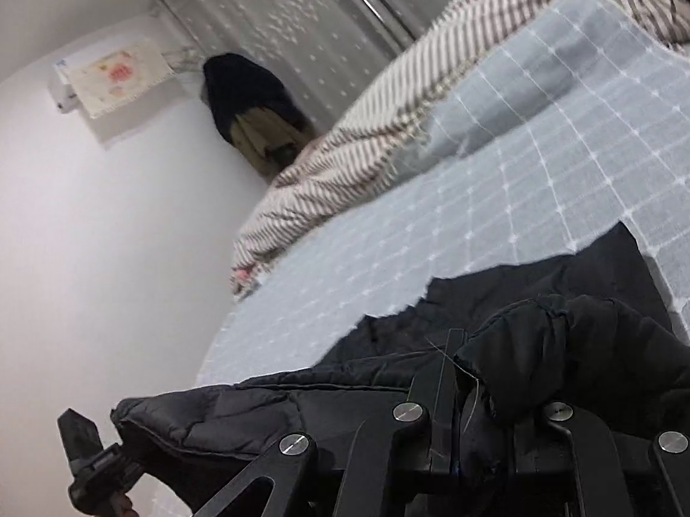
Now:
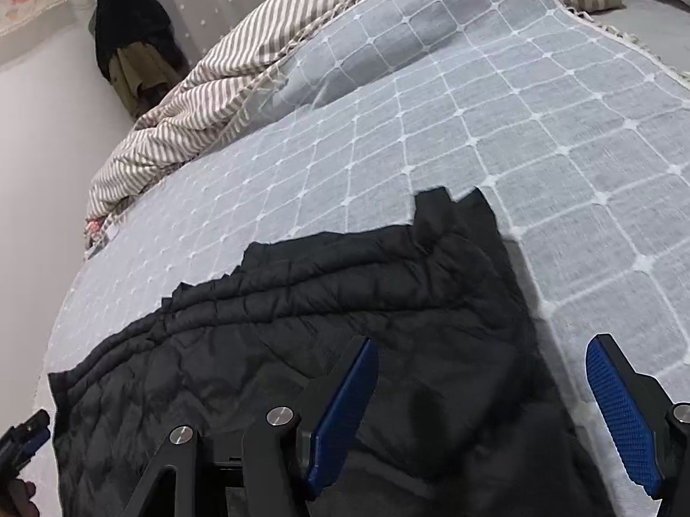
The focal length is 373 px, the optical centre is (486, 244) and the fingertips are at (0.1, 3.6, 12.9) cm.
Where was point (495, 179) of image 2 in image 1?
[631, 211]
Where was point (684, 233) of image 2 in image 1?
out of view
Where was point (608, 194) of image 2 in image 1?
out of view
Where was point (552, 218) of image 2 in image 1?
[677, 237]
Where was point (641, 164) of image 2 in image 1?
out of view
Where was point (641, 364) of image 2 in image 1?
out of view
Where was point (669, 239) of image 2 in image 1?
out of view
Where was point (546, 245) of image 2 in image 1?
[674, 258]
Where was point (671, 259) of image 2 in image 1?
out of view
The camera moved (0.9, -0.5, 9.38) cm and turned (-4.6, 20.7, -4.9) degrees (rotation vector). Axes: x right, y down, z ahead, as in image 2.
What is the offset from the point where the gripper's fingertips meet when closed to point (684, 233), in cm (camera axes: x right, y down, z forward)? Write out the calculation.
Match in image 1: out of view, so can't triangulate
Depth ≈ 22.9 cm
Right of the camera ≈ 13.6 cm
Down from the camera ≈ -0.8 cm
From the fingertips = (right, down, depth) - fingertips = (13.6, -0.8, 22.9) - (0.1, 3.6, 12.9) = (13.5, -4.4, 10.0) cm
Would closing now pinch that exact spot? no
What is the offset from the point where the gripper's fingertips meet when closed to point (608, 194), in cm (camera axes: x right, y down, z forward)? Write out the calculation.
Match in image 1: out of view, so can't triangulate
Depth ≈ 27.2 cm
Right of the camera ≈ 9.3 cm
Down from the camera ≈ -3.8 cm
From the fingertips = (right, down, depth) - fingertips = (9.3, -3.8, 27.2) - (0.1, 3.6, 12.9) = (9.2, -7.4, 14.3) cm
Would closing now pinch that exact spot? no
